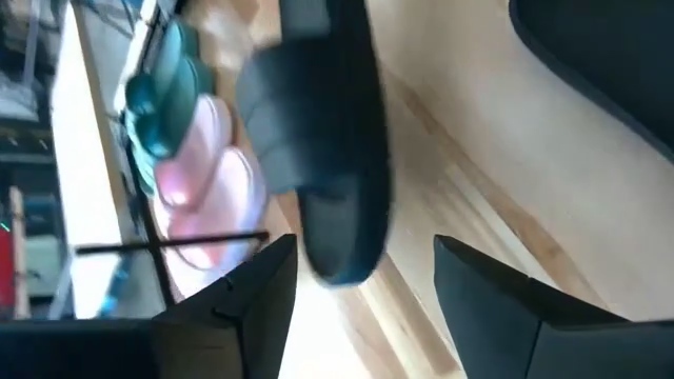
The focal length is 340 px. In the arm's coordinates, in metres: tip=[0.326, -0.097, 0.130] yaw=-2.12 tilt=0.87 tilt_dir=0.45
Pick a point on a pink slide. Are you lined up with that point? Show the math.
Pink slide: at (212, 201)
Where the gripper would land, going straight down: (519, 234)
Error right in the image ≈ -0.346 m
Error up in the image ≈ 0.032 m
Image right, in the arm's axes = (cos(yaw), sin(yaw)) = (cos(-2.12), sin(-2.12)) = (-0.522, -0.853)
Image up, in the arm's axes = (-sin(yaw), cos(yaw)) = (0.853, -0.522)
Move = error right × image right + error up × image up = -0.346 × (-0.522, -0.853) + 0.032 × (0.853, -0.522) = (0.208, 0.278) m
Target = tip + move = (0.326, -0.097) + (0.208, 0.278) = (0.534, 0.181) m
Length of the move = √(0.208² + 0.278²) = 0.347 m
Lined up (within 0.02 m)? 0.347 ≥ 0.02, so no
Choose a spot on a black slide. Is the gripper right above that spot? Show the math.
Black slide: at (600, 40)
Where the gripper would land, going straight down: (519, 234)
Error right in the image ≈ 0.047 m
Error up in the image ≈ 0.101 m
Image right, in the arm's axes = (cos(yaw), sin(yaw)) = (cos(-2.12), sin(-2.12)) = (-0.522, -0.853)
Image up, in the arm's axes = (-sin(yaw), cos(yaw)) = (0.853, -0.522)
Move = error right × image right + error up × image up = 0.047 × (-0.522, -0.853) + 0.101 × (0.853, -0.522) = (0.062, -0.093) m
Target = tip + move = (0.326, -0.097) + (0.062, -0.093) = (0.388, -0.190) m
Length of the move = √(0.062² + (-0.093)²) = 0.112 m
Lined up (within 0.02 m)? 0.112 ≥ 0.02, so no
